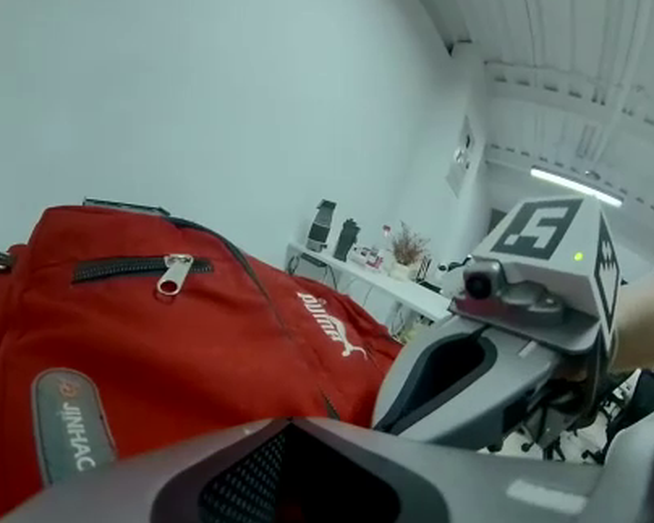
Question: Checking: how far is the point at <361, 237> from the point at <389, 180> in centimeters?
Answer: The distance from the point at <361, 237> to the point at <389, 180> is 45 centimeters.

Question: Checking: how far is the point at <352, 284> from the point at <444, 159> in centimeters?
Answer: The distance from the point at <352, 284> to the point at <444, 159> is 123 centimeters.

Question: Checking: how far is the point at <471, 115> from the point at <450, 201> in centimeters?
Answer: The distance from the point at <471, 115> to the point at <450, 201> is 79 centimeters.

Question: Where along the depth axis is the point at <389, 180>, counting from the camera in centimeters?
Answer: The point at <389, 180> is at a depth of 173 centimeters.

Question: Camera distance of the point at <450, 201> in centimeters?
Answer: The image puts the point at <450, 201> at a depth of 220 centimeters.

